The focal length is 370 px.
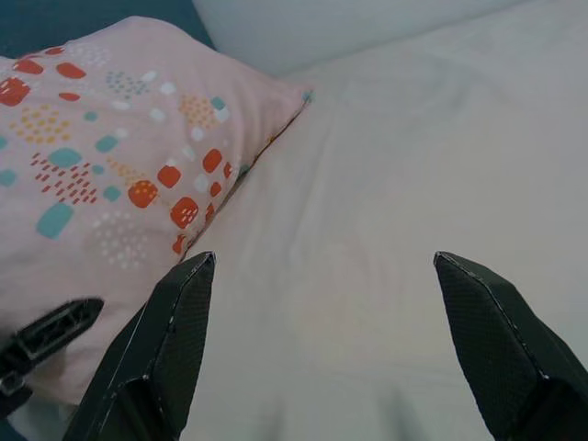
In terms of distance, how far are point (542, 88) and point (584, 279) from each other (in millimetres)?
333

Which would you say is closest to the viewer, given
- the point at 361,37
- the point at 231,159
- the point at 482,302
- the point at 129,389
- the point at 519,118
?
the point at 129,389

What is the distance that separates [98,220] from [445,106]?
1.553 ft

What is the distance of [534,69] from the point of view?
0.518 metres

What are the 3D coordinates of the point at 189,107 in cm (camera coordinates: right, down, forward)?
(-15.2, -15.7, 53.1)

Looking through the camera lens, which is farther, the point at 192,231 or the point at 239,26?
the point at 239,26

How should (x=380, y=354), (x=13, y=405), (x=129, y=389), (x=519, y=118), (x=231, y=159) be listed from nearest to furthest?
(x=129, y=389) → (x=380, y=354) → (x=13, y=405) → (x=519, y=118) → (x=231, y=159)

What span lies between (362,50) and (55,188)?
2.531ft

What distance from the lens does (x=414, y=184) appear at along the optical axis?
394 mm

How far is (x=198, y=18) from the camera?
0.963 meters

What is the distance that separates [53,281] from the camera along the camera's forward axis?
1.125 ft

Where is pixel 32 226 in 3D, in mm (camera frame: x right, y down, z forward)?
(-249, 10, 347)

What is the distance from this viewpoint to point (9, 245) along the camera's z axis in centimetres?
32.9

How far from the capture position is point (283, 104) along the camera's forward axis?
28.47 inches

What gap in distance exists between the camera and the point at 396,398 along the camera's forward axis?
8.76 inches

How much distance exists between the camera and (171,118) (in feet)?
1.648

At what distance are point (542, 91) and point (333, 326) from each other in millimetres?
406

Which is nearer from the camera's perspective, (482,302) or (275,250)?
(482,302)

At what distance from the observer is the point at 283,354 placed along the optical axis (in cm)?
28.3

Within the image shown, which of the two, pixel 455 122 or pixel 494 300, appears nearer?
pixel 494 300

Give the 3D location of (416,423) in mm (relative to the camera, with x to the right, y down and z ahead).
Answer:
(69, 117, 207)

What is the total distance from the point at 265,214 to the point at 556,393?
415mm

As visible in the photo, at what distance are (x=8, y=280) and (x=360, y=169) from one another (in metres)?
0.382
